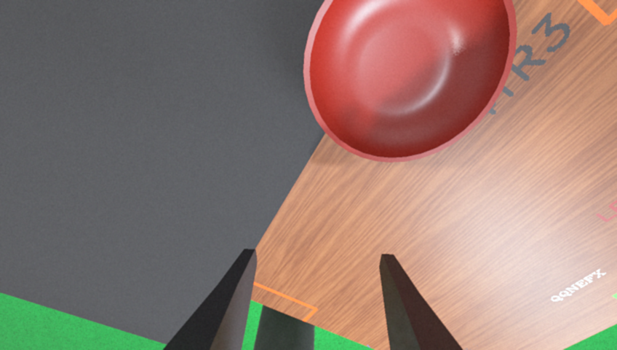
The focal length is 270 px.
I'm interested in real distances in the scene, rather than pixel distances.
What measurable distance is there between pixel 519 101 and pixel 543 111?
0.02m

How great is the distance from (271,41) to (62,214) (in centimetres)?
22.5

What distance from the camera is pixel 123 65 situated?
0.535ft

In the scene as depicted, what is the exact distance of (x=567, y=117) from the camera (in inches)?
6.57

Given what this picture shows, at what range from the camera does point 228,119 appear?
17.7cm

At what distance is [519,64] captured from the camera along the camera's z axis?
0.15 m

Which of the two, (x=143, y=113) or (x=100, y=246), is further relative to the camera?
(x=100, y=246)

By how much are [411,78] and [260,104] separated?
0.301ft

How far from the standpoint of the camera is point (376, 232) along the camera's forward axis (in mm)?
220

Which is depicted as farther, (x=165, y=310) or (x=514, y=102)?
(x=165, y=310)

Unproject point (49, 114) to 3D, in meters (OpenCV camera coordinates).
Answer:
(-0.173, -0.040, 0.181)

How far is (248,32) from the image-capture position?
0.15 meters

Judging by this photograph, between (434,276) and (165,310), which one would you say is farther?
(165,310)

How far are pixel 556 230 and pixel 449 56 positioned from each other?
170mm

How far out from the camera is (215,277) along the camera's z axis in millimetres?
255

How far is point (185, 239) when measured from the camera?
23.2 cm

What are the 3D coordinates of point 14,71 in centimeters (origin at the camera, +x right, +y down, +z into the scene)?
(-18.2, -6.4, 16.8)
